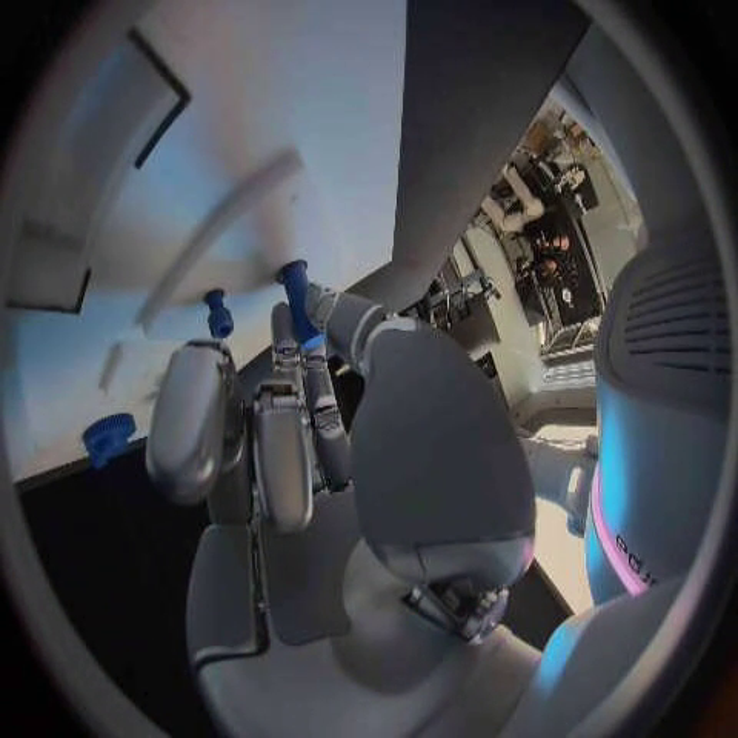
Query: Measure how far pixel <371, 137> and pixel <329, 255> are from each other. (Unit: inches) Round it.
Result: Around 3 in, point to point.
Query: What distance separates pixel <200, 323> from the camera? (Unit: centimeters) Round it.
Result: About 11 cm from the camera.
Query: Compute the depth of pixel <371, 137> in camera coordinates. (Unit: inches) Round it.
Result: Approximately 3 in.
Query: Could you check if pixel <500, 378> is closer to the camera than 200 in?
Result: yes
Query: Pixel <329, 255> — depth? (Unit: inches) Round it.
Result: About 6 in from the camera.
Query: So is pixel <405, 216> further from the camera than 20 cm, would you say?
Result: no
